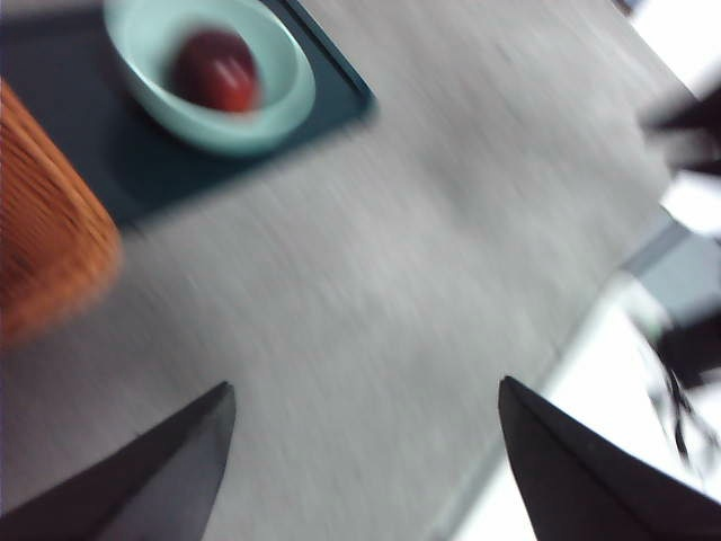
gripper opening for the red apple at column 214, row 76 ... 5.2 centimeters
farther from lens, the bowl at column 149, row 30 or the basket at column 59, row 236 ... the bowl
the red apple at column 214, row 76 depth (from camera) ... 32.4 centimeters
